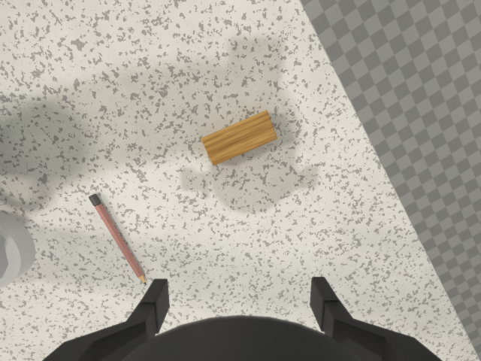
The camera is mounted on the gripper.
Projected onto the approach axis, the distance from the fingertips to the block at (239, 138) comes to 0.10m.
Getting the TCP in line with pixel (19, 16) takes 0.20m to the left and 0.19m up.
Moving straight along its axis, the tool tip reaches the level of pixel (19, 16) after 0.11m.
